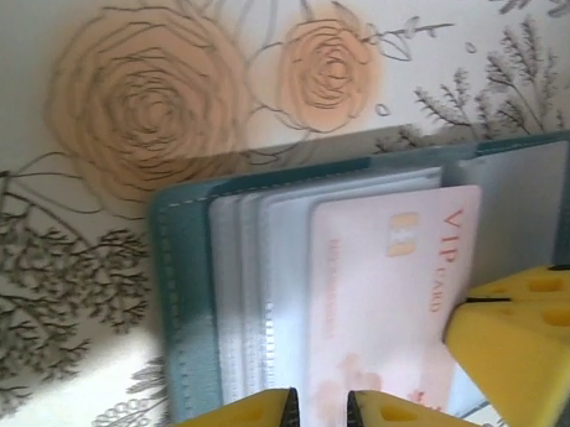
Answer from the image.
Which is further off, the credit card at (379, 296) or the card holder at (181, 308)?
credit card

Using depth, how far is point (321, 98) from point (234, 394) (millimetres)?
74

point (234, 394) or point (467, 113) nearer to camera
point (234, 394)

